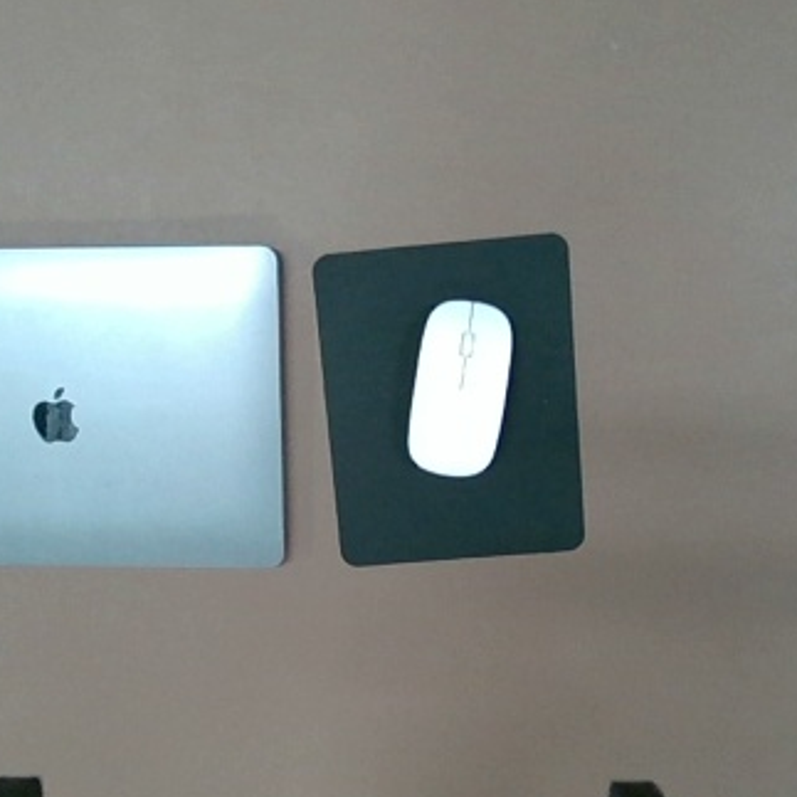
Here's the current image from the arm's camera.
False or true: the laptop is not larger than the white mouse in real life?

false

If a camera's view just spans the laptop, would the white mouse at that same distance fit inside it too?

yes

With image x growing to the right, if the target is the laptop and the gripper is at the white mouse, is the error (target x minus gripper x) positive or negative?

negative

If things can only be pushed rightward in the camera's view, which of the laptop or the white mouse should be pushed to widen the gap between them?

the white mouse

